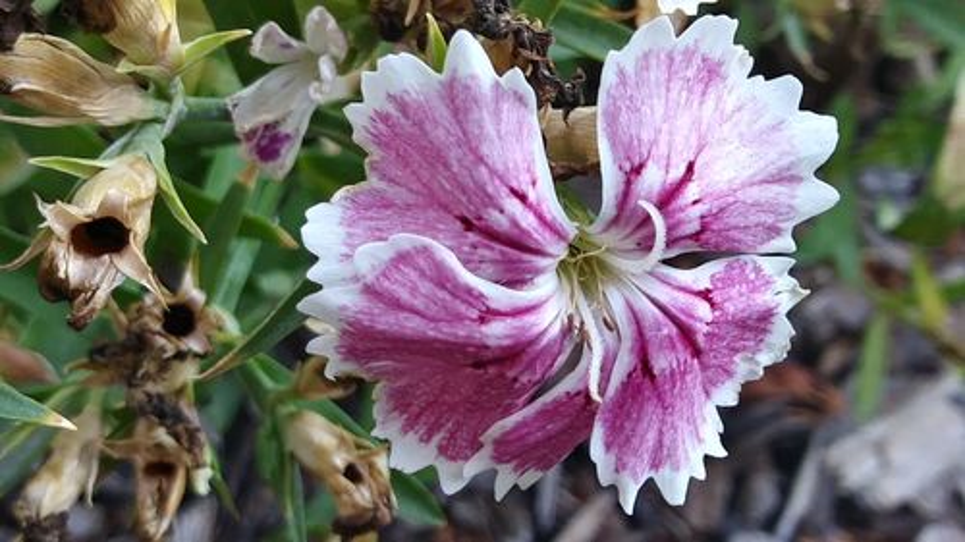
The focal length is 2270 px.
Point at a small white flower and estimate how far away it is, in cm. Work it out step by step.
Pixel: (288, 89)
Edges: (255, 162), (323, 8)
Span in pixels = sqrt((323 - 255)^2 + (162 - 8)^2) = 168 px
Physical span ≈ 1.3 cm
Distance from the camera = focal length * physical span / span in pixels = 2270 * 1.3 / 168 = 17.6 cm
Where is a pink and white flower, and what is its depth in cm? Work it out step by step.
Pixel: (560, 284)
Edges: (317, 353), (830, 153)
Span in pixels = sqrt((830 - 317)^2 + (353 - 153)^2) = 551 px
Physical span ≈ 3.8 cm
Distance from the camera = focal length * physical span / span in pixels = 2270 * 3.8 / 551 = 15.7 cm
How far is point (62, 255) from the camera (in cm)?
15.0
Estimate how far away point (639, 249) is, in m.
0.16
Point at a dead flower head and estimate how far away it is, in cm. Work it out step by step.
Pixel: (344, 471)
Edges: (298, 413), (386, 523)
Span in pixels = sqrt((386 - 298)^2 + (523 - 413)^2) = 141 px
Physical span ≈ 1.1 cm
Distance from the camera = focal length * physical span / span in pixels = 2270 * 1.1 / 141 = 17.7 cm
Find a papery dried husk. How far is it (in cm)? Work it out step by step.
Pixel: (62, 475)
Edges: (26, 535), (99, 407)
Span in pixels = sqrt((99 - 26)^2 + (535 - 407)^2) = 147 px
Physical span ≈ 1.1 cm
Distance from the camera = focal length * physical span / span in pixels = 2270 * 1.1 / 147 = 17.0 cm
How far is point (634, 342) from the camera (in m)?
0.16
